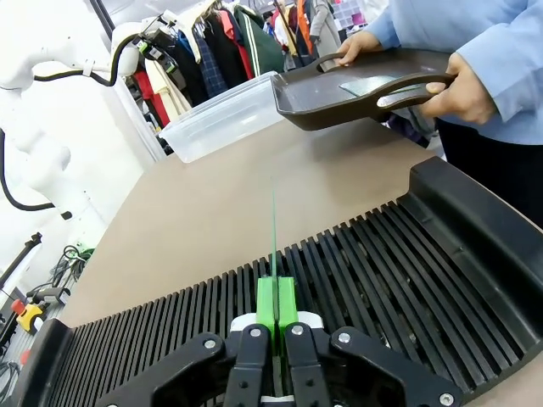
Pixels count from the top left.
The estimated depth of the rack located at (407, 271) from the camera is 192 millimeters.
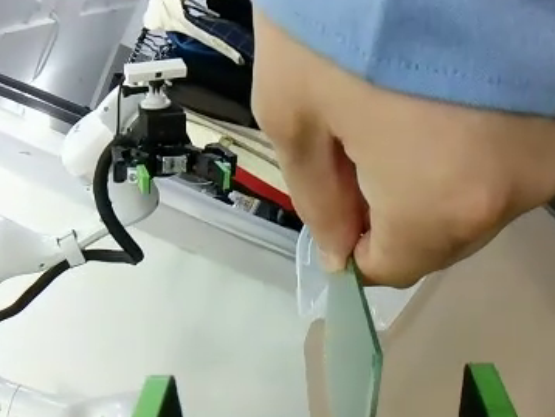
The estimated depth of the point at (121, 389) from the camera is 2030 millimeters.
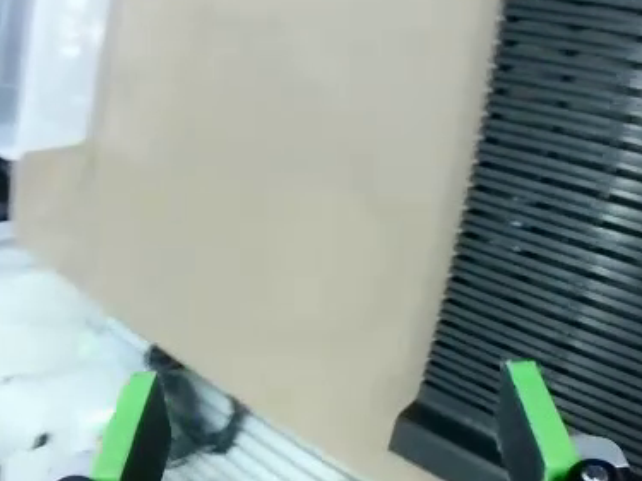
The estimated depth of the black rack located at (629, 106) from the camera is 320 millimeters.
